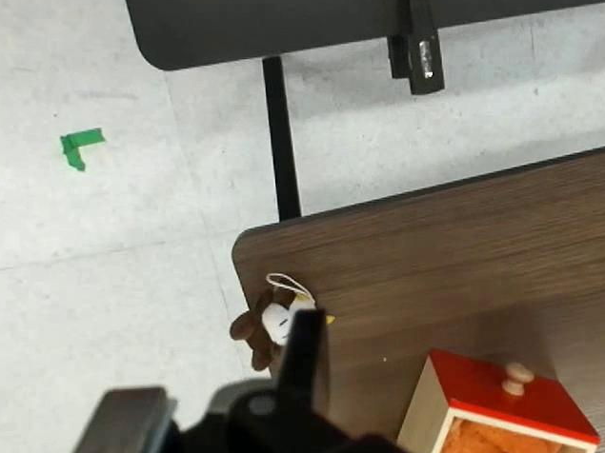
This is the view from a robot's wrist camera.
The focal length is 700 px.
From where this photo was taken, how far away is point (x=136, y=66) (mm)? Reply in plain English. Point (x=136, y=66) sits about 1195 mm away.
Please report the distance between the lens and point (x=554, y=94). Use mm. Reply in plain English. 1148 mm or so.
Estimate how far from the lens point (x=501, y=108) is. Use mm. Reply in plain English. Maybe 1161 mm.
Between point (x=427, y=314) and point (x=554, y=94), what's the distance (mm)? Reply in plain English. The distance is about 753 mm.
